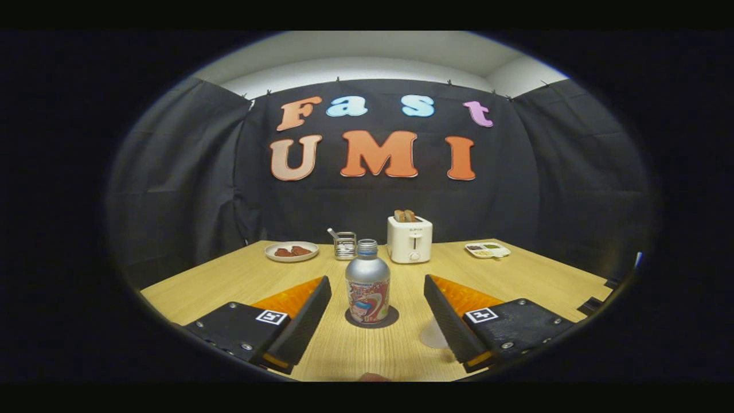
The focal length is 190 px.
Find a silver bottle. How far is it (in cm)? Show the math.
Pixel: (367, 283)
Endpoints: (346, 281), (390, 281)
Span in pixels = 390 − 346 = 44 px
Physical span ≈ 6.4 cm
Distance from the camera = focal length × physical span / span in pixels = 190 × 6.4 / 44 = 27.6 cm
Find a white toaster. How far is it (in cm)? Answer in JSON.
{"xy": [409, 240], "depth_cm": 52.7}
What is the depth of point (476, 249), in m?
0.637
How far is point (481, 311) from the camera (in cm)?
6.9
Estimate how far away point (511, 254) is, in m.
0.545
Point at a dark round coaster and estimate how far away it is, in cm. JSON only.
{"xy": [393, 316], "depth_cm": 29.3}
